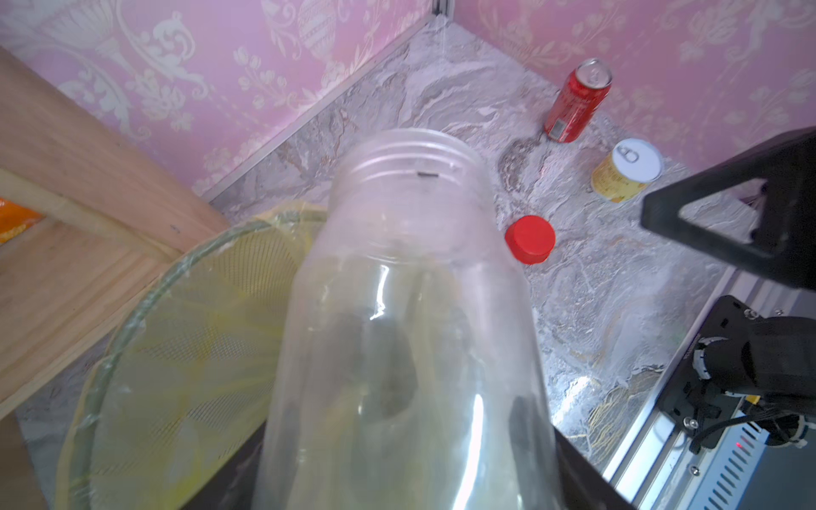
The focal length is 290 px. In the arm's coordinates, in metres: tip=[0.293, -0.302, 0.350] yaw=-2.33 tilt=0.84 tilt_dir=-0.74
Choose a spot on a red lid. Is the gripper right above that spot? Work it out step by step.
Red lid: at (531, 234)
Where the gripper would land: (410, 380)
Error right in the picture ≈ 0.189 m
Error up in the picture ≈ 0.196 m
Picture right, in the arm's axes = (cos(yaw), sin(yaw)) = (cos(-2.33), sin(-2.33)) = (-0.688, -0.725)
Picture up, in the arm's axes = (-sin(yaw), cos(yaw)) = (0.725, -0.688)
Move = error right × picture right + error up × picture up = 0.189 × (-0.688, -0.725) + 0.196 × (0.725, -0.688) = (0.012, -0.272) m
Target = tip + move = (0.293, -0.302) + (0.012, -0.272) = (0.305, -0.574) m
Length of the move = √(0.012² + (-0.272)²) = 0.272 m
Lined up (within 0.02 m)? 0.272 ≥ 0.02, so no
